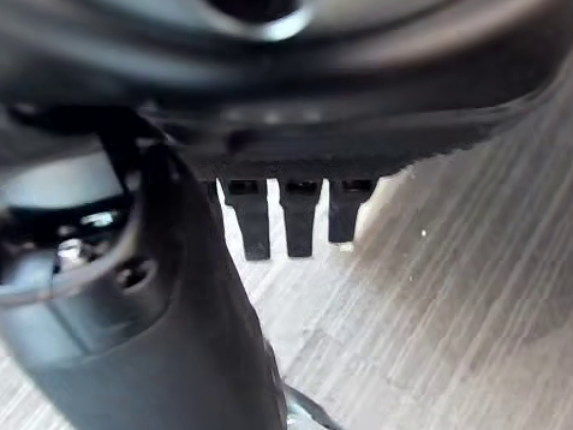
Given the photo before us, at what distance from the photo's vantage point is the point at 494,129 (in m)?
0.07

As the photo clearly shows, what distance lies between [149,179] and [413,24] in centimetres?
4.8

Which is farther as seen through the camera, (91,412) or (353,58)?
(91,412)

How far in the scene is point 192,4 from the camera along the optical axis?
0.05 metres

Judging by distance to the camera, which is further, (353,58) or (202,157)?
(202,157)

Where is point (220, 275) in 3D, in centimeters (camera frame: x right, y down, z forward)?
(-1.3, 1.2, 7.4)

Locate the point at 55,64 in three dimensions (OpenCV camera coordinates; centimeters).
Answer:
(-3.0, -1.9, 4.8)

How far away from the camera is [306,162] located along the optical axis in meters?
0.08

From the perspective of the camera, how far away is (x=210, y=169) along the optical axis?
0.08m

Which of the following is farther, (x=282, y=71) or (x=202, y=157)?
(x=202, y=157)

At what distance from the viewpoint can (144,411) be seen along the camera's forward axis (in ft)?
0.26

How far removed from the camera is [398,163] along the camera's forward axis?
0.278 feet

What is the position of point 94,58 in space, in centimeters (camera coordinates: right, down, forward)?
(-2.5, -2.0, 4.8)

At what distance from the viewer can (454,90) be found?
2.21 inches

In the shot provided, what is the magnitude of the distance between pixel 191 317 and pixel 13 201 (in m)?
0.03

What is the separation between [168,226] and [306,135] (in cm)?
2.9

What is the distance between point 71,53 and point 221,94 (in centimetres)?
1.9

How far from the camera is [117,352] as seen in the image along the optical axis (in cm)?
6.1

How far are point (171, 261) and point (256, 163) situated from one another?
0.098 ft

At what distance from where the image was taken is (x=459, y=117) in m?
0.06
